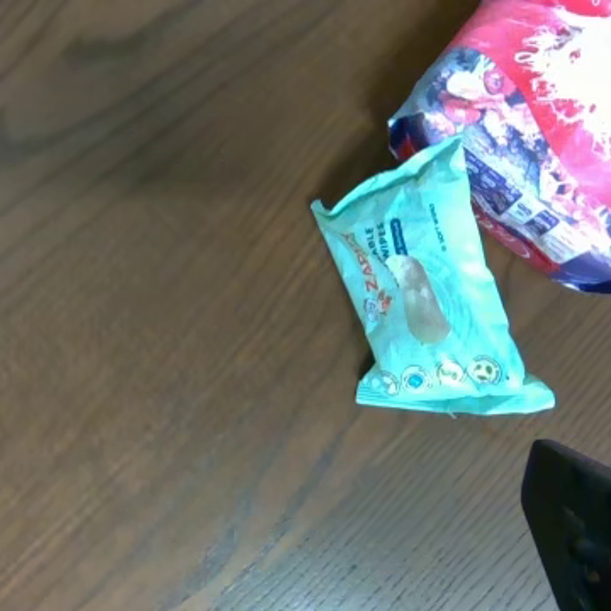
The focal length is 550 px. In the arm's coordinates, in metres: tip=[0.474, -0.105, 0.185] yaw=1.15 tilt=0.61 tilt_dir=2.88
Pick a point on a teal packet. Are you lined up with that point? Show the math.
Teal packet: pixel (401, 231)
Where the gripper would land if lowered vertically: (271, 434)
Offset right in the image ~ 0.061 m
Offset up in the image ~ 0.093 m
Image right, in the arm's axes = (cos(yaw), sin(yaw)) = (cos(1.15), sin(1.15)) = (0.408, 0.913)
Image up, in the arm's axes = (-sin(yaw), cos(yaw)) = (-0.913, 0.408)
Move = offset right * image right + offset up * image up = 0.061 * (0.408, 0.913) + 0.093 * (-0.913, 0.408) = (-0.060, 0.094) m
Target = tip + move = (0.474, -0.105) + (-0.060, 0.094) = (0.414, -0.011) m
Length of the move = sqrt((-0.060)**2 + 0.094**2) = 0.112 m
Lined up (within 0.02 m)? 0.112 >= 0.02, so no
